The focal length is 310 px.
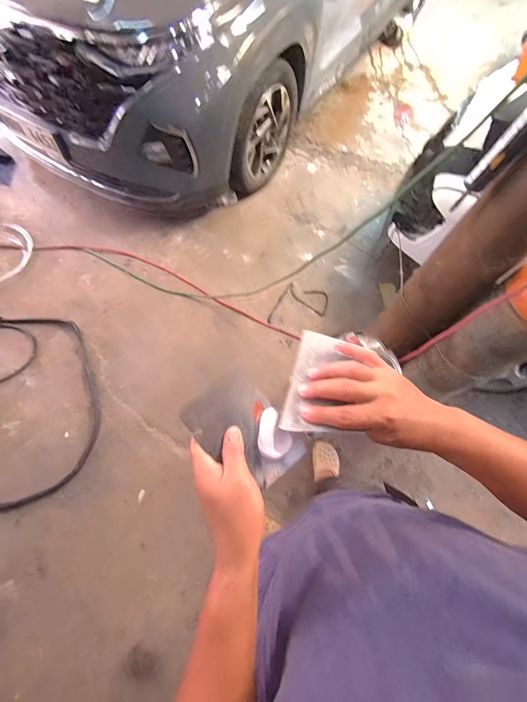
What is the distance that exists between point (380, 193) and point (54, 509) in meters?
2.746

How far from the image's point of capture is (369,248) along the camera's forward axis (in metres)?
2.014

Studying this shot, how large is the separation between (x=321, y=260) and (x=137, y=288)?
1144mm

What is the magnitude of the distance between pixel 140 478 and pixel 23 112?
6.386 ft

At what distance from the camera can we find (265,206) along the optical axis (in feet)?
7.121

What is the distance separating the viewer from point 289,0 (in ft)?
6.472

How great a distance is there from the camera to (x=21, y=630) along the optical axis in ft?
3.855

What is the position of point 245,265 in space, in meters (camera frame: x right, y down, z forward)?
(-0.111, -0.527, 1.904)

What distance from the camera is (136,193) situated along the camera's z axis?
187.5 cm

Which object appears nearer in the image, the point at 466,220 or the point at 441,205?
the point at 466,220

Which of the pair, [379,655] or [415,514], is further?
[415,514]

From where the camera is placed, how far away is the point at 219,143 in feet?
5.586

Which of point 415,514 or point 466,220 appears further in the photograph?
point 466,220

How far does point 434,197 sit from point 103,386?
1716mm

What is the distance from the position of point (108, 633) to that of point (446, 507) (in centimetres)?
149.1

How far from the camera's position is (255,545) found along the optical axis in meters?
0.301

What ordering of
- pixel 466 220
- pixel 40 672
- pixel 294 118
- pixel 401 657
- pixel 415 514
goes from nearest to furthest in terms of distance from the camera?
pixel 401 657, pixel 415 514, pixel 466 220, pixel 40 672, pixel 294 118

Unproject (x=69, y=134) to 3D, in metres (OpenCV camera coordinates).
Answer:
(-1.017, -1.133, 1.612)

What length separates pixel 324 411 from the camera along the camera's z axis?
331 mm

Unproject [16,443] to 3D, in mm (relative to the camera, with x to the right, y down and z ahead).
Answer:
(-1147, 431, 1433)

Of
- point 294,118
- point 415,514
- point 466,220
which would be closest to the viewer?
point 415,514

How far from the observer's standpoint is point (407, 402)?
1.097ft

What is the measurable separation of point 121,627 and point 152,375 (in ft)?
3.353
